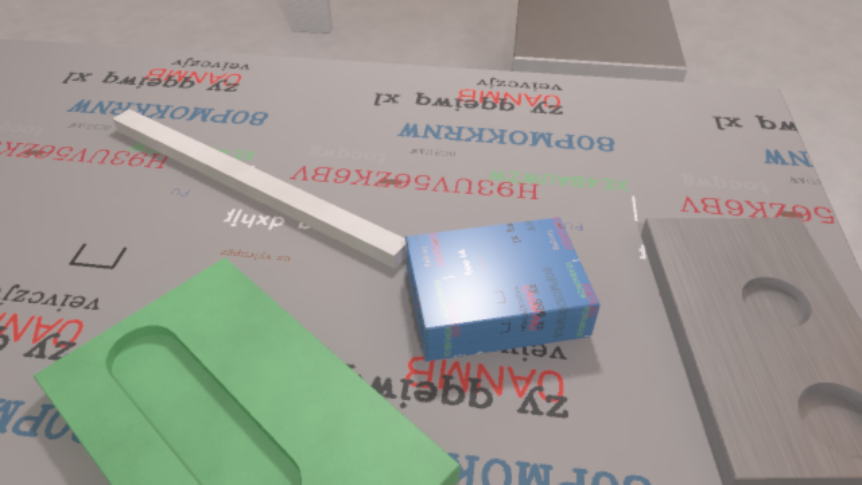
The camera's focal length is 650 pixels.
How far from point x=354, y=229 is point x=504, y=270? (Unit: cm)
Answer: 9.8
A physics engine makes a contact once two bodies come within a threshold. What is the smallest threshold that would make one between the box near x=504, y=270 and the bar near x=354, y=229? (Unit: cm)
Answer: 0.6
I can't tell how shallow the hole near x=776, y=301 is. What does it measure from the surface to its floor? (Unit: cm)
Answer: 0.6
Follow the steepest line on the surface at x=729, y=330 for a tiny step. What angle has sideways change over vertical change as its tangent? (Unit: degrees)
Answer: 90
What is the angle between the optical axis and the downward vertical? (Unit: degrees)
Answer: 45
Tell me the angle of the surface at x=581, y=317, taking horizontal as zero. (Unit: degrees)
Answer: 90
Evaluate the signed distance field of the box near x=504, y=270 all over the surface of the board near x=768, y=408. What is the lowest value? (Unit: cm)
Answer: 4.4
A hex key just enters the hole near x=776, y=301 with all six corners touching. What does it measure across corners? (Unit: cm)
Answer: 3.4
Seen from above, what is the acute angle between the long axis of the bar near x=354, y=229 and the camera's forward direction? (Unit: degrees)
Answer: 56
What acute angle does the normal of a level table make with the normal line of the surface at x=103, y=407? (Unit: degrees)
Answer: 0
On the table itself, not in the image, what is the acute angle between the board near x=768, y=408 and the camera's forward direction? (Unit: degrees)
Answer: 0
